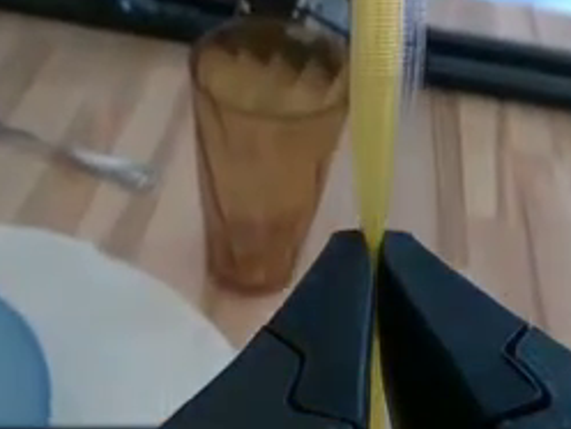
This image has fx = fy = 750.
The distance between the lens and the spot at (148, 321) is 46 centimeters.
The distance from the camera to the thin yellow stick @ (381, 10) is 9 centimeters.
The spot at (5, 340) lies at roughly 37 centimeters from the camera.
The depth at the spot at (176, 227) is 52 centimeters.
The spot at (183, 192) appears at a camera distance of 54 centimeters.
